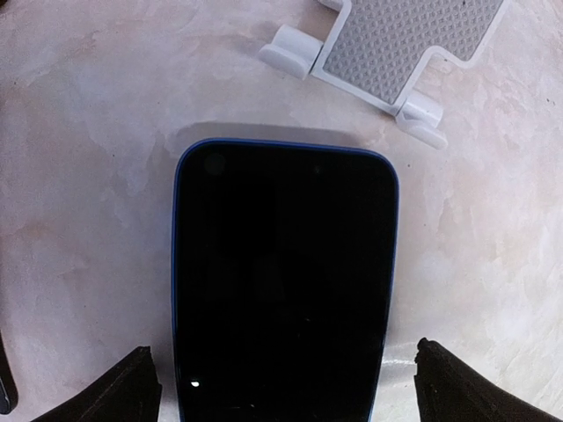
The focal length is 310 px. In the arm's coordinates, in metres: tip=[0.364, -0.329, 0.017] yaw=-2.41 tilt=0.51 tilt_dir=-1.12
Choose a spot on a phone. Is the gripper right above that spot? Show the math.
Phone: pixel (284, 230)
Going straight down, the gripper lands at: (286, 365)
Offset right in the picture: about 0.000 m
Offset up in the picture: about 0.045 m
Picture right, in the arm's axes = (cos(yaw), sin(yaw)) = (cos(-2.41), sin(-2.41)) = (-0.744, -0.668)
Picture up, in the arm's axes = (-sin(yaw), cos(yaw)) = (0.668, -0.744)
Move = offset right * picture right + offset up * picture up = 0.000 * (-0.744, -0.668) + 0.045 * (0.668, -0.744) = (0.030, -0.033) m
New position = tip + move = (0.364, -0.329) + (0.030, -0.033) = (0.394, -0.362) m
Distance to move = sqrt(0.030^2 + (-0.033)^2) = 0.045 m
Lined up (within 0.02 m)? 0.045 >= 0.02, so no
